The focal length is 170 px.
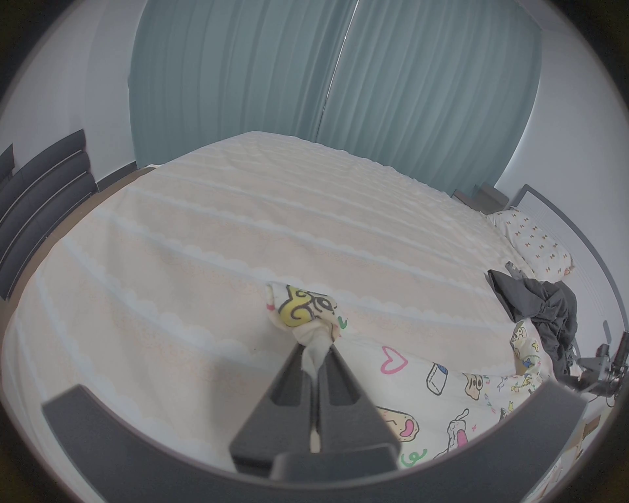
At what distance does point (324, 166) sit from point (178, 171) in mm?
399

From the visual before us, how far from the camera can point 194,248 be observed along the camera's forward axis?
167 mm

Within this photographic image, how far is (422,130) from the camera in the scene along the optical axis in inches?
35.11

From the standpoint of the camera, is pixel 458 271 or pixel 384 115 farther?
pixel 384 115

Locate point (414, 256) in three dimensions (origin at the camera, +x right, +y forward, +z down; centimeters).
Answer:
(17.0, 25.9, 0.9)

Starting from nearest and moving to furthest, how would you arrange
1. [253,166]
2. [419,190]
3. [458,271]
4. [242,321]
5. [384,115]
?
[242,321], [458,271], [253,166], [419,190], [384,115]

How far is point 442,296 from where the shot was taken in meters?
0.206

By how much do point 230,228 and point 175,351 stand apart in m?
0.151

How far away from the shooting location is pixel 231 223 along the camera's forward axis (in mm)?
211

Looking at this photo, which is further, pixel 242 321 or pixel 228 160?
pixel 228 160

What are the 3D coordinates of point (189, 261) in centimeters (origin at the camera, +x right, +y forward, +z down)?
(-12.9, 15.4, 1.1)

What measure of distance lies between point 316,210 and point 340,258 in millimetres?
110

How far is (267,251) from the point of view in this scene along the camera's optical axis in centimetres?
19.2

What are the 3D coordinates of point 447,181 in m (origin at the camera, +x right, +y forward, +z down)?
(1.146, 1.148, -0.595)

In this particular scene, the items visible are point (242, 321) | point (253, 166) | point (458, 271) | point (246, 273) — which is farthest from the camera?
point (253, 166)

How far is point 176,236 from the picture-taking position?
0.561ft

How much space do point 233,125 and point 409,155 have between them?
1.288 metres

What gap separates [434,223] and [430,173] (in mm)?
1064

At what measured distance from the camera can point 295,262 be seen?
19.1cm

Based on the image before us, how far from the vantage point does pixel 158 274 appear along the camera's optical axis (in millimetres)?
132

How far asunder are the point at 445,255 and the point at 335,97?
110.5cm

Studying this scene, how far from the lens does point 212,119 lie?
0.939m

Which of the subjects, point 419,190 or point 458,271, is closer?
point 458,271
